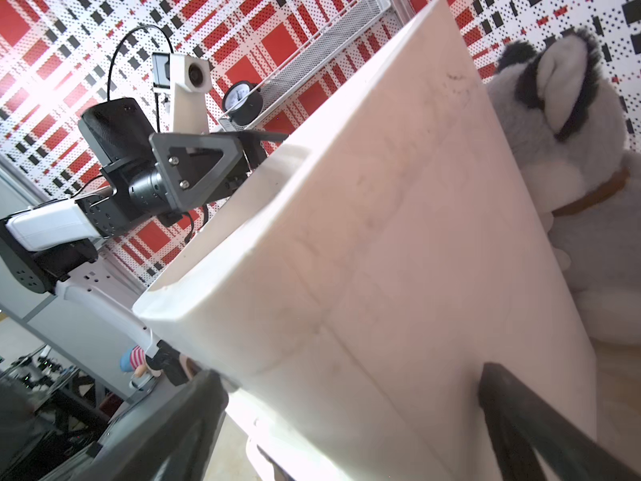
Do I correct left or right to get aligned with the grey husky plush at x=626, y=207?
Right
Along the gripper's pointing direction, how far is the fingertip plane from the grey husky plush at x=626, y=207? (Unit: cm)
11.8 cm
